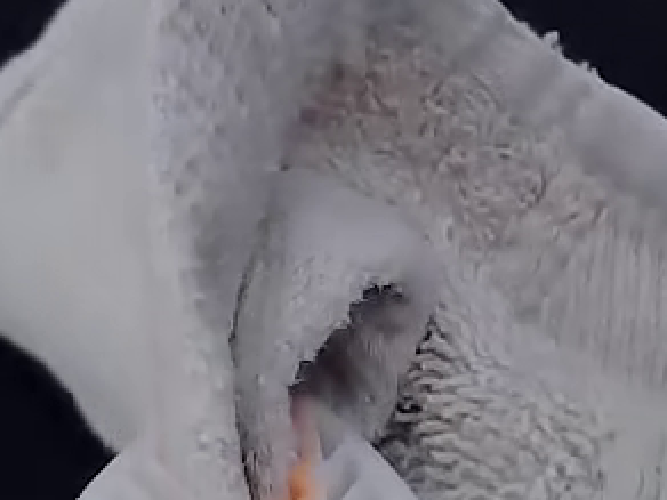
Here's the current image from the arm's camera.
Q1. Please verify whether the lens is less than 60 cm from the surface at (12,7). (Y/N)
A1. Y

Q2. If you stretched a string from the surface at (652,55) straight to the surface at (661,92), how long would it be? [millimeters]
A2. 8

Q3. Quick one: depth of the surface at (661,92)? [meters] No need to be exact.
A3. 0.22

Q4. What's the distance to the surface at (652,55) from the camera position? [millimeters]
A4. 221

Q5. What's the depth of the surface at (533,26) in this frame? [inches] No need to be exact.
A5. 9

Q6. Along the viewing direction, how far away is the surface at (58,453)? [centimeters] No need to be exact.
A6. 25

